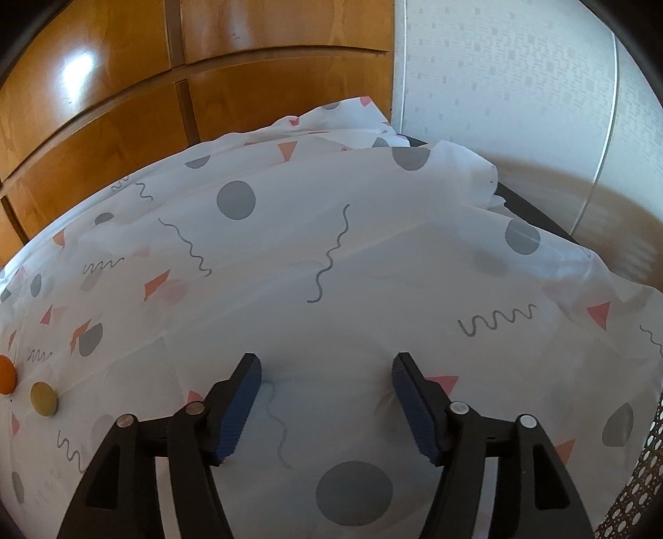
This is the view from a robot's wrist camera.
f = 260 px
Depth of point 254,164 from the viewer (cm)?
About 24.0 cm
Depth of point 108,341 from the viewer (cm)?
About 12.4 cm
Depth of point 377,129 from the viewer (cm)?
About 29.0 cm
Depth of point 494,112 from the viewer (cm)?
About 24.5 cm
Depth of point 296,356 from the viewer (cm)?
About 12.0 cm
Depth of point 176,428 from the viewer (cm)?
About 5.9 cm
